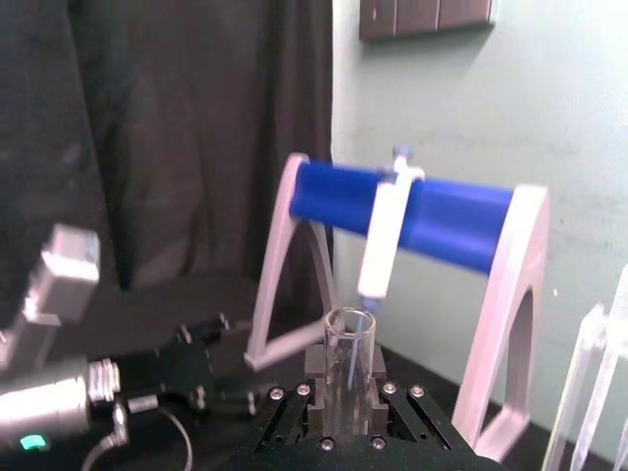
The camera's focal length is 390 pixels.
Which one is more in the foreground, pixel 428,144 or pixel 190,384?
Pixel 190,384
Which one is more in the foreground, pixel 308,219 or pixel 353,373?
Pixel 353,373
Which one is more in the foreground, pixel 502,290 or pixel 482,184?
Pixel 502,290
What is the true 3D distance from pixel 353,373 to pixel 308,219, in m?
~0.330 metres
